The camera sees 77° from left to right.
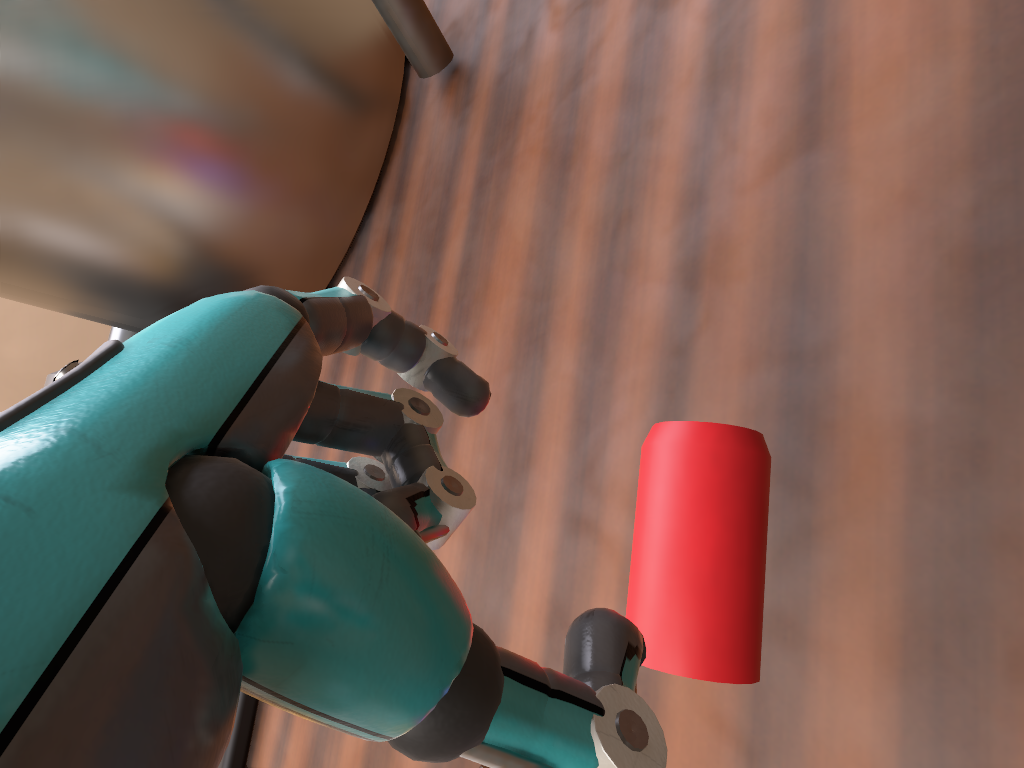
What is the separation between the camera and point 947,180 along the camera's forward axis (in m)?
0.179

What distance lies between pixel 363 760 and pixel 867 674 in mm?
241

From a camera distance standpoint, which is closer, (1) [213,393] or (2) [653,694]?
(1) [213,393]

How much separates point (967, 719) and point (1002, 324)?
0.094 m

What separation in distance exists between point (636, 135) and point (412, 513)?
228 mm

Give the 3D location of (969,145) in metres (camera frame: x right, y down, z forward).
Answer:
(0.125, -0.065, 0.176)

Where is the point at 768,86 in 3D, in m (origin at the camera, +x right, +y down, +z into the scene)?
(0.091, -0.105, 0.230)

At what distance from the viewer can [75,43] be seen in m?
0.330

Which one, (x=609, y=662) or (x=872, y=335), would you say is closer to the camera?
(x=609, y=662)

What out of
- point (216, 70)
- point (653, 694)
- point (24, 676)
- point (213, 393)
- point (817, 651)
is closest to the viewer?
point (24, 676)

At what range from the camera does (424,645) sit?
0.061 m

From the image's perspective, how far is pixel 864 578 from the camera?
0.170 meters

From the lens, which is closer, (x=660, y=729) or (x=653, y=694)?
(x=660, y=729)

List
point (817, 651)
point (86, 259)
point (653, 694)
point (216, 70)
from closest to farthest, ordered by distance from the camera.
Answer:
point (817, 651)
point (653, 694)
point (216, 70)
point (86, 259)

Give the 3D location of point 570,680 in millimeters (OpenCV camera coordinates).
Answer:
(7, 35, 77)

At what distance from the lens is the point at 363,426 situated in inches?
4.16

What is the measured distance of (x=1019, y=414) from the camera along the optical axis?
0.154 meters

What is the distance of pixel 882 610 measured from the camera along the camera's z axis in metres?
0.166

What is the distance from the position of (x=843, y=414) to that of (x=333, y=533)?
6.61 inches

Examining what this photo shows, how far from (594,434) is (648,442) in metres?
0.108

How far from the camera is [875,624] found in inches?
6.54

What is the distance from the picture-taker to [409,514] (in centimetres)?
9.2

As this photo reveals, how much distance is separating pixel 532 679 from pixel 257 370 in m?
0.045
